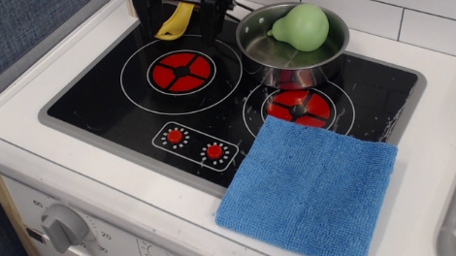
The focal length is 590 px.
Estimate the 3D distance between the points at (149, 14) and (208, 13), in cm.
6.1
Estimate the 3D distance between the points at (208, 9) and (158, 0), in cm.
6.6
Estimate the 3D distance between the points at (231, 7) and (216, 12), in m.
0.013
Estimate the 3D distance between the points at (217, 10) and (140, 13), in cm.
7.5
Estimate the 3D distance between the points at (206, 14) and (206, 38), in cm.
2.7
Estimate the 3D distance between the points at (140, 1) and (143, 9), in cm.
0.8
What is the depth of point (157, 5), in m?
0.536
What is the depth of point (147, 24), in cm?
52.7
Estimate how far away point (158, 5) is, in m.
0.538
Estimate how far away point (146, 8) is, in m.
0.516
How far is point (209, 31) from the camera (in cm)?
51.1
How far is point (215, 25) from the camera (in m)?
0.505
